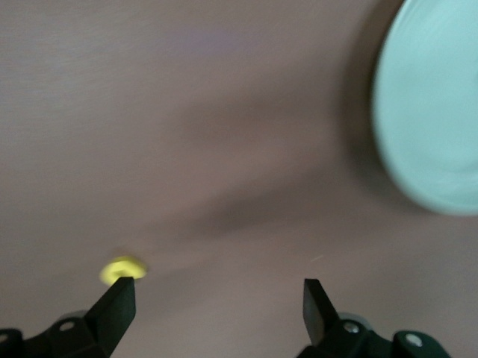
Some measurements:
> Does pointing the jaws straight at the blue plate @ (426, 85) require an upward or a downward shift in the gripper camera image?
(1) up
(2) down
1
> In gripper-forward terms, how far away is the blue plate from the tips?
(1) 5.8 cm
(2) 10.5 cm
1
> left or right for the blue plate
(1) left
(2) right
2
